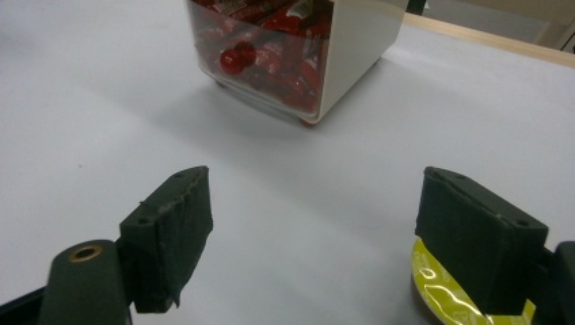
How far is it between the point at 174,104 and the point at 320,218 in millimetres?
162

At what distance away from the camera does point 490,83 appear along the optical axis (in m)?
0.29

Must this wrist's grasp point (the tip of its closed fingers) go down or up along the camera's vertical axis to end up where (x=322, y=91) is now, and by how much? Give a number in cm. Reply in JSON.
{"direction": "up", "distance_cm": 5.4}

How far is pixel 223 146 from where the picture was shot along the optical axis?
0.22 m

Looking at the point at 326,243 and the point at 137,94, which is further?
the point at 137,94

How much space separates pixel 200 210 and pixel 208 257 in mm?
92

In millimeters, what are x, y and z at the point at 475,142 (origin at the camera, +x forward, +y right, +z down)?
(235, 151, -16)

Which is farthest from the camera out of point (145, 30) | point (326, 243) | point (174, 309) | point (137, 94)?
point (145, 30)

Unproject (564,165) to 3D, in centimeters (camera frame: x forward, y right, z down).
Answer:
(22.3, 21.1, 0.3)

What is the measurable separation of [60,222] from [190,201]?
0.15m

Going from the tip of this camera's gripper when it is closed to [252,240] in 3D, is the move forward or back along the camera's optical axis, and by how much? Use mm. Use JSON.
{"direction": "forward", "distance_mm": 63}

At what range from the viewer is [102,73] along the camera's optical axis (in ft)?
0.93

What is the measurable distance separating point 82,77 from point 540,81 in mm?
454

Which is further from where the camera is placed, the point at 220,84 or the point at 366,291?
the point at 220,84

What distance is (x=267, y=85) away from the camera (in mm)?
214

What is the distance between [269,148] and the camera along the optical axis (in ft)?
0.74

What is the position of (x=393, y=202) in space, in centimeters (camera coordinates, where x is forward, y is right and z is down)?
(19.5, 7.1, 2.7)

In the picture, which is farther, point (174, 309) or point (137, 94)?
point (137, 94)

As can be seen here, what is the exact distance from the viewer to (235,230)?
0.586ft

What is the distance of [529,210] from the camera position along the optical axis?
19.5 centimetres

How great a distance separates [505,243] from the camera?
66mm

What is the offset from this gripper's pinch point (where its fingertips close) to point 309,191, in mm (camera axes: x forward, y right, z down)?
(87, 7, 13)

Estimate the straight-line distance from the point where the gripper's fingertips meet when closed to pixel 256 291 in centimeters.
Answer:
8.0

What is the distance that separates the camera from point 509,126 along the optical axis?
25.0 centimetres

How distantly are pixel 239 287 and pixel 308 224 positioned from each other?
55 millimetres

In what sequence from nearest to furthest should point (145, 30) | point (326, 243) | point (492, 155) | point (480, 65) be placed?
point (326, 243), point (492, 155), point (480, 65), point (145, 30)

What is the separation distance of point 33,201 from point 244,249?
14.2cm
